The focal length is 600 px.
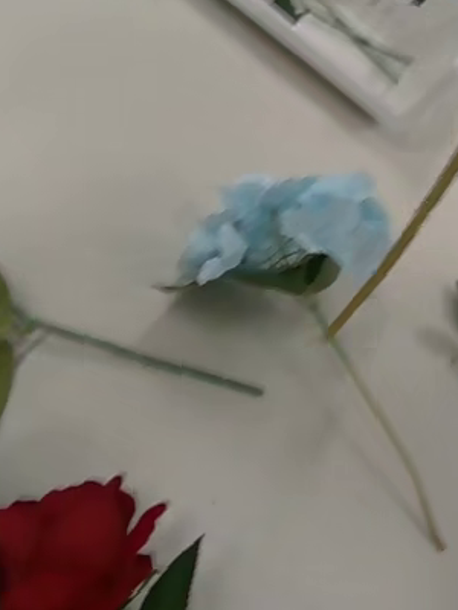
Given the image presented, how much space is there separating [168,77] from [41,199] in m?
0.21

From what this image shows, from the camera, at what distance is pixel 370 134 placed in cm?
69.7

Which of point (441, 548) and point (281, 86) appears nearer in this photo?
point (441, 548)

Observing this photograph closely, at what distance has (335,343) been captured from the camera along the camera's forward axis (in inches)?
19.83

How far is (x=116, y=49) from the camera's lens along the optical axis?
0.56 metres

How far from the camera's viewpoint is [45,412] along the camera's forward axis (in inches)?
14.59

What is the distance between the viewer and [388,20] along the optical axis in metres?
0.83

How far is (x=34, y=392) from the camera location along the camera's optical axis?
0.37m

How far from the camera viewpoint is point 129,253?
45.4 cm

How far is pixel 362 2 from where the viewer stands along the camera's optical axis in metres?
0.83

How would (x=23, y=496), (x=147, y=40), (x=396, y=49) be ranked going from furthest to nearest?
(x=396, y=49)
(x=147, y=40)
(x=23, y=496)

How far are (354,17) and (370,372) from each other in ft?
1.84

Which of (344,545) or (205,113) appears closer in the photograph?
(344,545)

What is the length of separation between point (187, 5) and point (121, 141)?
252 millimetres

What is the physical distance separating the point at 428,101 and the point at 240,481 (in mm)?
493

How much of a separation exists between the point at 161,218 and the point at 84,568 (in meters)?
0.28

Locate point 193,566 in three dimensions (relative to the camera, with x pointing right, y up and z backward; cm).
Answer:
(-1.6, -11.8, -28.2)

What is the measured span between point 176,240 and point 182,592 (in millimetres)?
273

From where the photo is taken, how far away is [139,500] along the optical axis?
0.37 m

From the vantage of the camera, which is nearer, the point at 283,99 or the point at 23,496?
the point at 23,496

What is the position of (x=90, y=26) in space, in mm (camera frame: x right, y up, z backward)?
(-134, 270, -560)

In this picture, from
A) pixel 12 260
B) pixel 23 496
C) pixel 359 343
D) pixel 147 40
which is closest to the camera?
pixel 23 496

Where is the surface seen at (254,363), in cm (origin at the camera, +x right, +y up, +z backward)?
(1.9, -4.4, -45.8)
